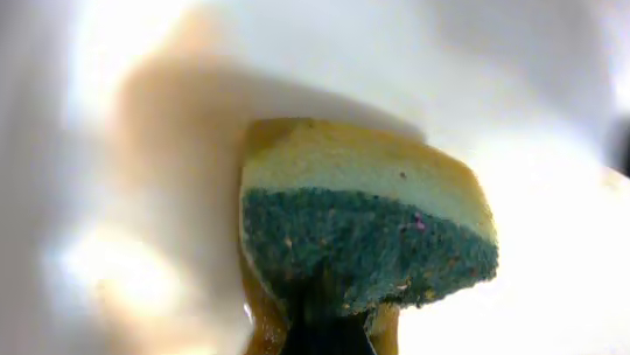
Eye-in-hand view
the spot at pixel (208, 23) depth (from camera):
8.0 centimetres.
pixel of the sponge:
(363, 232)
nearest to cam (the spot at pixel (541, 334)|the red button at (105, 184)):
No red button visible.
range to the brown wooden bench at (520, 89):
Not in this picture.
